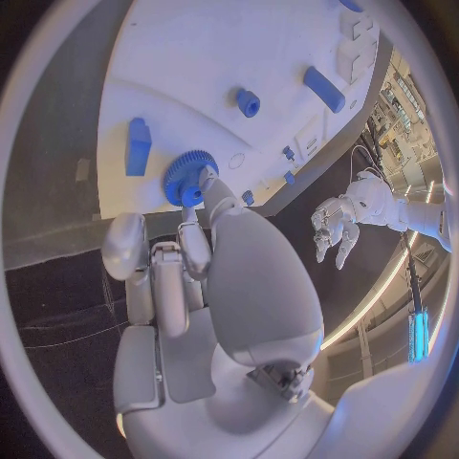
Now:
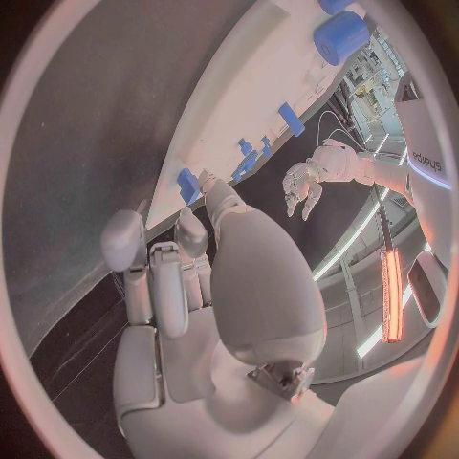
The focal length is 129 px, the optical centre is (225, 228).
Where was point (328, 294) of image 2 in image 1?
[340, 360]
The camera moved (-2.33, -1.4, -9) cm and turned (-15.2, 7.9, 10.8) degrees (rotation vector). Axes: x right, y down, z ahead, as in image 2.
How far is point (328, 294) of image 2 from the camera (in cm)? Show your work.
In image 1: (340, 360)
Lens distortion: too large to triangulate
Depth by eye: about 210.6 cm
